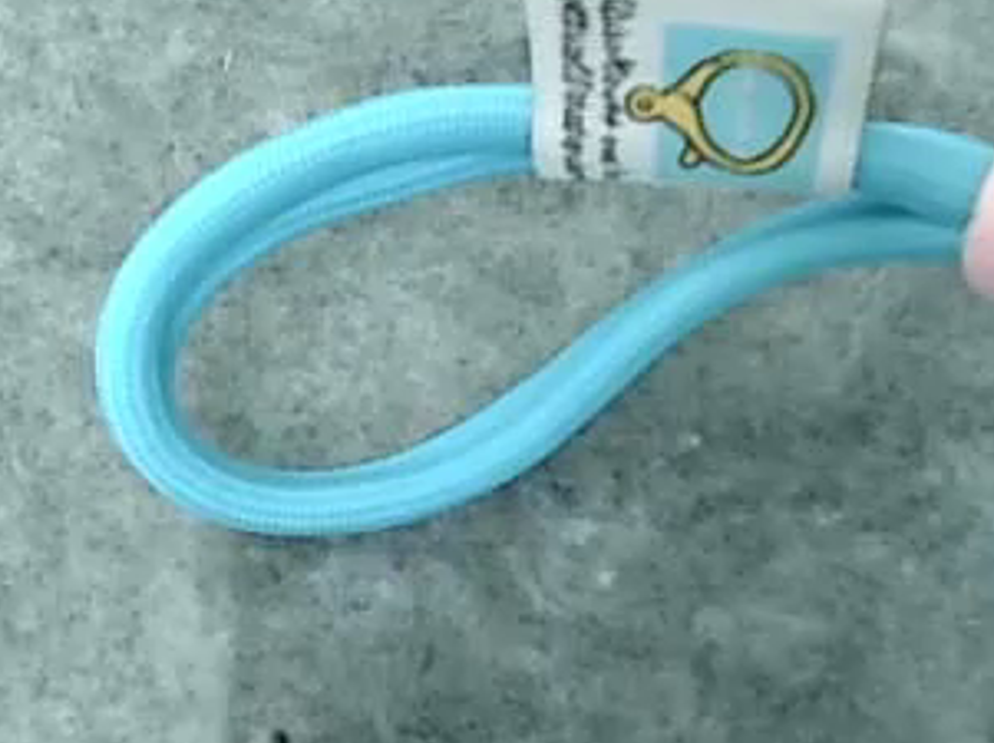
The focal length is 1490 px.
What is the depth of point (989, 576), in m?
0.139
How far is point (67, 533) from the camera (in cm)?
13.9
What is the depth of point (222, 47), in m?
0.146
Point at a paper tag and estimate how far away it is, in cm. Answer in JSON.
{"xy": [711, 70], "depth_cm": 11.4}
